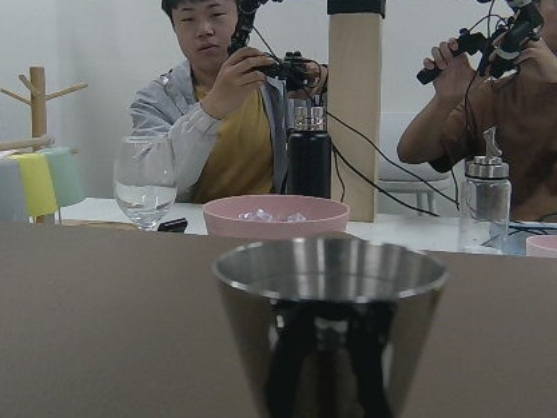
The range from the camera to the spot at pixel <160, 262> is 54.3 centimetres.
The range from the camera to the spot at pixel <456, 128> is 160.2 centimetres.
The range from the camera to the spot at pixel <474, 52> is 124.3 centimetres.
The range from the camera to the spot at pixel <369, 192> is 120.5 centimetres.
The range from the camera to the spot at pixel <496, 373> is 34.2 centimetres.
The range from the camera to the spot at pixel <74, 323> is 40.2 centimetres.
